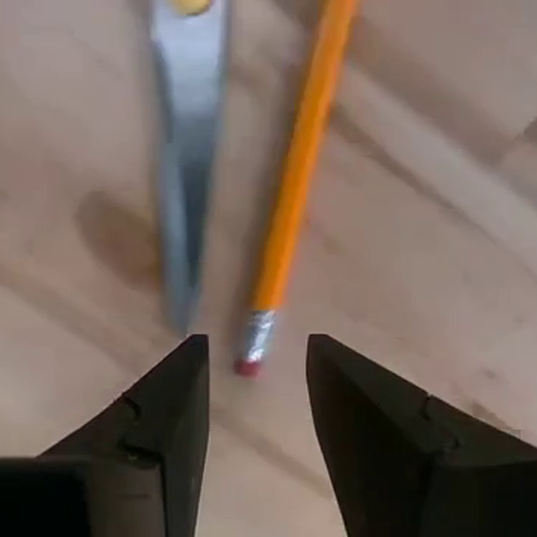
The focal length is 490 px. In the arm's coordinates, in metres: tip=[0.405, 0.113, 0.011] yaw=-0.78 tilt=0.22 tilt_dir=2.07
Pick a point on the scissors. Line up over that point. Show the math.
Scissors: pixel (202, 69)
Going straight down, the gripper lands at: (272, 331)
Gap right in the picture ≈ -0.017 m
Gap up in the picture ≈ 0.062 m
Picture right, in the arm's axes = (cos(yaw), sin(yaw)) = (cos(-0.78), sin(-0.78)) = (0.711, -0.703)
Picture up, in the arm's axes = (-sin(yaw), cos(yaw)) = (0.703, 0.711)
Move = gap right · picture right + gap up · picture up = -0.017 · (0.711, -0.703) + 0.062 · (0.703, 0.711) = (0.031, 0.056) m
Goal = tip + move = (0.405, 0.113) + (0.031, 0.056) = (0.436, 0.169) m
Distance to move = √(0.031² + 0.056²) = 0.064 m
Already lined up (within 0.02 m)? 0.064 ≥ 0.02, so no
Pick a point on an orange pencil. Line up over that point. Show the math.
Orange pencil: pixel (302, 170)
Going straight down, the gripper lands at: (272, 331)
Gap right in the picture ≈ 0.005 m
Gap up in the picture ≈ 0.040 m
Picture right, in the arm's axes = (cos(yaw), sin(yaw)) = (cos(-0.78), sin(-0.78)) = (0.711, -0.703)
Picture up, in the arm's axes = (-sin(yaw), cos(yaw)) = (0.703, 0.711)
Move = gap right · picture right + gap up · picture up = 0.005 · (0.711, -0.703) + 0.040 · (0.703, 0.711) = (0.032, 0.025) m
Goal = tip + move = (0.405, 0.113) + (0.032, 0.025) = (0.437, 0.138) m
Distance to move = √(0.032² + 0.025²) = 0.041 m
Already lined up (within 0.02 m)? 0.041 ≥ 0.02, so no
